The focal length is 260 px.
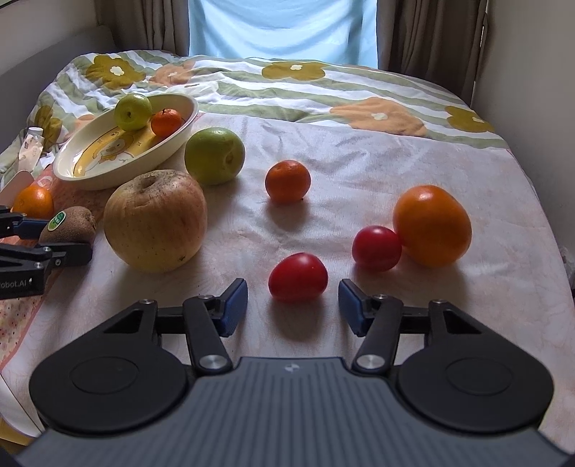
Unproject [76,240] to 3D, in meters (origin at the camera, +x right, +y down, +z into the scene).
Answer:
(-0.167, 0.015, 0.160)

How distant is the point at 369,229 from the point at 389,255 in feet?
0.073

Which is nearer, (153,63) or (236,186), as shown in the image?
(236,186)

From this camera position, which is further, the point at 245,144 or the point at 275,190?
the point at 245,144

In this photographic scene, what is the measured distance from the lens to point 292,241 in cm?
19.4

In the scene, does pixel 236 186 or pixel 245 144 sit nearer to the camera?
pixel 236 186

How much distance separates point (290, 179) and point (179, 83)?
1075 millimetres

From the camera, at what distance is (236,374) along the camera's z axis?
0.053 metres

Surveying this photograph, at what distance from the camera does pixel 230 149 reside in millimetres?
215

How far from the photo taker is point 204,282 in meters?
0.171

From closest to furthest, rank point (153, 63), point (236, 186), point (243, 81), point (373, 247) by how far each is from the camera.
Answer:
point (373, 247) < point (236, 186) < point (243, 81) < point (153, 63)

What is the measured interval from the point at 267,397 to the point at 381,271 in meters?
0.140

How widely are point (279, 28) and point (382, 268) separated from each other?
1.555 m

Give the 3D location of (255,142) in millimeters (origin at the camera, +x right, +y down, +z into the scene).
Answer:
(-38, -87, 284)

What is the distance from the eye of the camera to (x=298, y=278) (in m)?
0.146

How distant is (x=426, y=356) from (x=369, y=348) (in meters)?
0.016

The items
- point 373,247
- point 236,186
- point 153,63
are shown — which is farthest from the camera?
point 153,63

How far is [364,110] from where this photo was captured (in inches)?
29.40

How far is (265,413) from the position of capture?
42mm

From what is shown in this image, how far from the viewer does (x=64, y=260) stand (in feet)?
0.455

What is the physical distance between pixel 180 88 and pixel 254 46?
0.675m

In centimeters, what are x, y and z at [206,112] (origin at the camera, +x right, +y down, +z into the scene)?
(-26.2, -33.9, 76.4)

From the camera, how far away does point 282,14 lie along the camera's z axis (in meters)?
1.168
